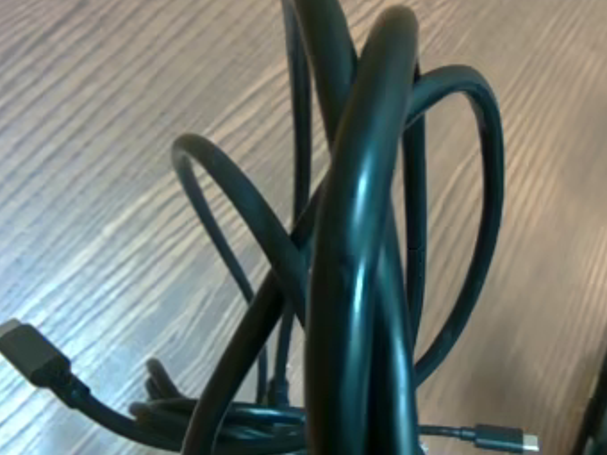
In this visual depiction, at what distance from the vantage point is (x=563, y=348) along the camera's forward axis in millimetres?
454

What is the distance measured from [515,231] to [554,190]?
0.072m

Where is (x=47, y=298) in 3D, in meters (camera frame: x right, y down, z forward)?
(-0.143, 0.041, 0.349)

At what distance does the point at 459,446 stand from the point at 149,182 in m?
0.278

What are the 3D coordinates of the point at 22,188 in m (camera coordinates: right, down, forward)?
(-0.163, -0.022, 0.369)

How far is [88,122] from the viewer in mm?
397

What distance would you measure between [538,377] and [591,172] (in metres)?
0.227

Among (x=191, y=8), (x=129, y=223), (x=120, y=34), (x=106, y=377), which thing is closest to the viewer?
(x=106, y=377)

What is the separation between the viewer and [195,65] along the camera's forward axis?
439 millimetres

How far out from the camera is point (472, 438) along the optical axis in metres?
0.390

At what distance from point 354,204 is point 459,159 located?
0.449m

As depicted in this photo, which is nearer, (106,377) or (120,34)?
(106,377)

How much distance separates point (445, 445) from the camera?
1.283ft

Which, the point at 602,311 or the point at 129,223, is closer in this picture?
the point at 129,223

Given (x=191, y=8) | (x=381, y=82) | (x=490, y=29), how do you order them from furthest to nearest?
(x=490, y=29) > (x=191, y=8) > (x=381, y=82)

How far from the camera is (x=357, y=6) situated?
20.25 inches

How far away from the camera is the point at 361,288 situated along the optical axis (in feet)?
0.206

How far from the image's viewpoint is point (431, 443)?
1.273ft

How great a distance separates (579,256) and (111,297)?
15.26 inches

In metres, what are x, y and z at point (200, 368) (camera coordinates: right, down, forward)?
(-0.061, 0.086, 0.361)

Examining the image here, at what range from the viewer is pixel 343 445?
64 millimetres

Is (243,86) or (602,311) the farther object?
(602,311)

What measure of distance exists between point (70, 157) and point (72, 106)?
1.43 inches
